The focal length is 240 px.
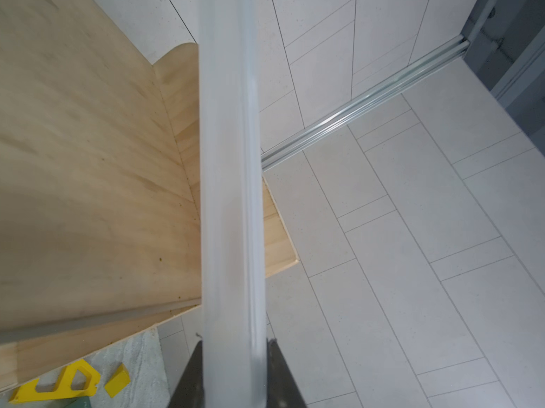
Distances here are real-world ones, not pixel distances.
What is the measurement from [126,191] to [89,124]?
32 millimetres

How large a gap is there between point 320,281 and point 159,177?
525 mm

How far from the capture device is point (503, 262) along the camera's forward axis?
52.6 cm

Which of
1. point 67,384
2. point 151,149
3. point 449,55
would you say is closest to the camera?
point 151,149

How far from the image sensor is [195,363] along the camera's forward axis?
0.072 metres

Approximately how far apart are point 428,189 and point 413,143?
4.21 inches

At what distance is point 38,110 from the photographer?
7.7cm

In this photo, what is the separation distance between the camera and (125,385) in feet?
1.464

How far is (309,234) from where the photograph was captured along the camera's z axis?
61.3 cm

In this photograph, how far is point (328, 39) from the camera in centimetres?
43.4

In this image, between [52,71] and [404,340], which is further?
[404,340]

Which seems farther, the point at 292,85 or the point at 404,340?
the point at 404,340

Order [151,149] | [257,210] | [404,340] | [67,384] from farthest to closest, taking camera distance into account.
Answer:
[404,340] → [67,384] → [151,149] → [257,210]

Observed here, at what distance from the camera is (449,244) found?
1.805 ft

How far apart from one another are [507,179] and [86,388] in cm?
90.5

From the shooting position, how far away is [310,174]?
64.3 centimetres

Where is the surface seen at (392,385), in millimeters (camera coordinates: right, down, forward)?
(247, 358, 517)

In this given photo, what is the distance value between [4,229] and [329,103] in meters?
0.597

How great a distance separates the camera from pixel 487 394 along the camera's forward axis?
0.487 metres

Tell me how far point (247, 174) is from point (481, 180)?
65.7 cm

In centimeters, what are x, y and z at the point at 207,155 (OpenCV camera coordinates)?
(-2.1, -1.4, 7.4)

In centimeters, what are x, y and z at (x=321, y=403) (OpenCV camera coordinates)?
(10.8, 42.4, 53.4)

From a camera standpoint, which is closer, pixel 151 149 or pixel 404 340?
pixel 151 149
